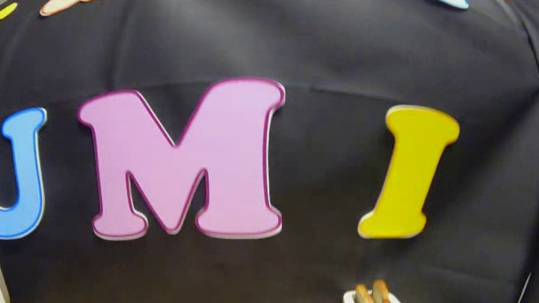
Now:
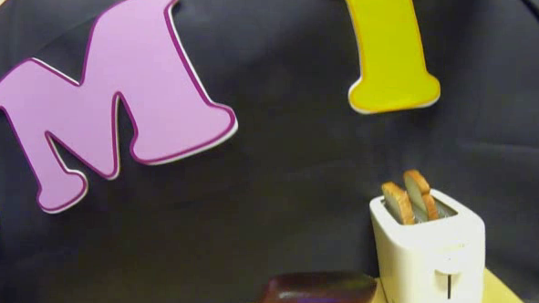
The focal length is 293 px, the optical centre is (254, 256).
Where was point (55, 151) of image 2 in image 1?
[129, 191]
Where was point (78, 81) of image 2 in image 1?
[175, 143]
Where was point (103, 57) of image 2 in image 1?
[203, 131]
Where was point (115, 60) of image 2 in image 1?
[212, 139]
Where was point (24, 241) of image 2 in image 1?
[55, 245]
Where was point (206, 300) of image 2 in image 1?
out of view
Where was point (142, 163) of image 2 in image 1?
[200, 231]
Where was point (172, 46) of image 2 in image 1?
[261, 147]
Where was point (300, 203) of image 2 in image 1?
[296, 285]
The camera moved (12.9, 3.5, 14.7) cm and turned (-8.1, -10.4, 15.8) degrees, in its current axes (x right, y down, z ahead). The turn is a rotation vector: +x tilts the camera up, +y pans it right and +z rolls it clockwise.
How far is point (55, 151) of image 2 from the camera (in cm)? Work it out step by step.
In image 1: (129, 191)
Lens distortion: too large to triangulate
Estimated depth ≈ 33.9 cm
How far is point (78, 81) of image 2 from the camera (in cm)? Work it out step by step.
In image 1: (175, 143)
Lens distortion: too large to triangulate
Estimated depth ≈ 28.1 cm
